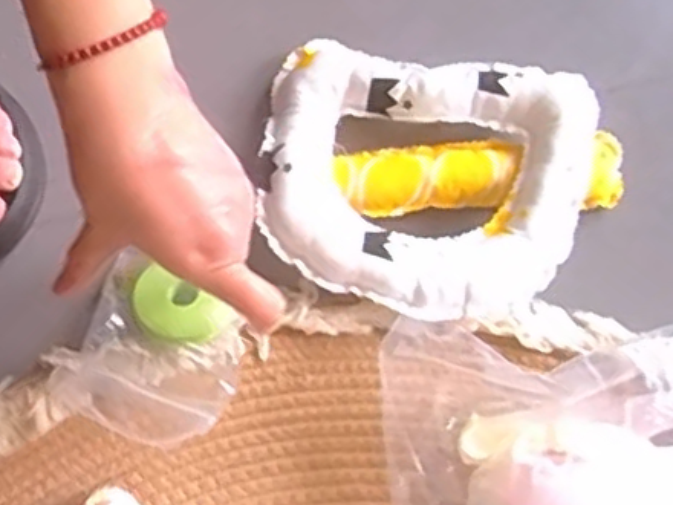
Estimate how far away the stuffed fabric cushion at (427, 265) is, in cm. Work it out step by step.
Endpoints: (259, 154), (592, 154)
True size ≈ 19.9 cm
Apparent size = 592 - 259 = 333 px
Focal length ≈ 910 px
Distance = focal length · true size / apparent size = 910 · 19.9 / 333 = 54.4 cm
